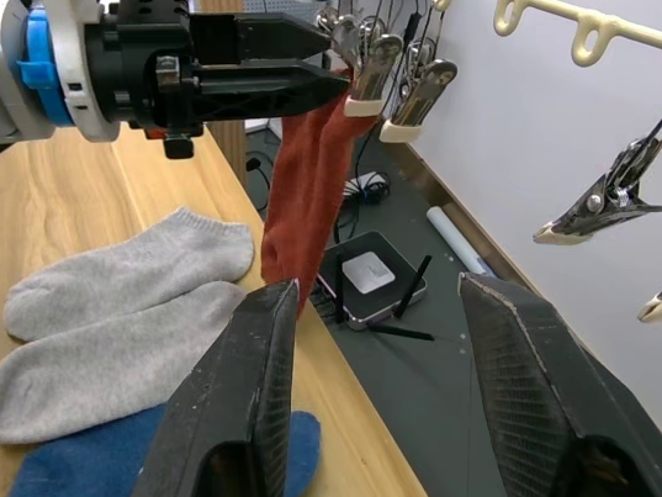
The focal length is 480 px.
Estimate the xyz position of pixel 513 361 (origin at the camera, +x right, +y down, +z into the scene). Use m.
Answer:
(0.028, 0.018, 0.074)

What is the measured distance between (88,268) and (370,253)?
0.926m

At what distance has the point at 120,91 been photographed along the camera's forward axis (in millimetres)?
211

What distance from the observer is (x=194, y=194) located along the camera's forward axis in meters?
0.456

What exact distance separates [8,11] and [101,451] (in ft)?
0.749

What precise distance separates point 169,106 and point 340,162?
0.328ft

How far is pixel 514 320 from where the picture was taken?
0.075m

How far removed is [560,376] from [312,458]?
0.795 feet

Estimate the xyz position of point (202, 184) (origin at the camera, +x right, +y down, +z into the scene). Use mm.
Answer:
(-124, -62, 469)

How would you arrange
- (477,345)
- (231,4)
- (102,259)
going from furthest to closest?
1. (231,4)
2. (102,259)
3. (477,345)

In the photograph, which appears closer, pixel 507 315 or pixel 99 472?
pixel 507 315

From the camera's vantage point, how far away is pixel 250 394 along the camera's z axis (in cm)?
6.5

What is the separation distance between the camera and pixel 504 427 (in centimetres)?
7.8

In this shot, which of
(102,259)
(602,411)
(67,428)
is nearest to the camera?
(602,411)

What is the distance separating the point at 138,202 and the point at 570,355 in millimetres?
432

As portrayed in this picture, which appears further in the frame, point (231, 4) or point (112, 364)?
point (231, 4)

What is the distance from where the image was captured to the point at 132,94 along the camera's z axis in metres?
0.212

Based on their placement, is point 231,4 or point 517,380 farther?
point 231,4

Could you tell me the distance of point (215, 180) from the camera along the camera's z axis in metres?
0.476

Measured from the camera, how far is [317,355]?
34.5 centimetres

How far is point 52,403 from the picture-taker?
29.4cm

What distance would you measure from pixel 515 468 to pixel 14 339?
0.355 m

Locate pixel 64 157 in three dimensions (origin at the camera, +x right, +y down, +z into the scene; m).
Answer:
(-0.266, -0.091, 0.482)
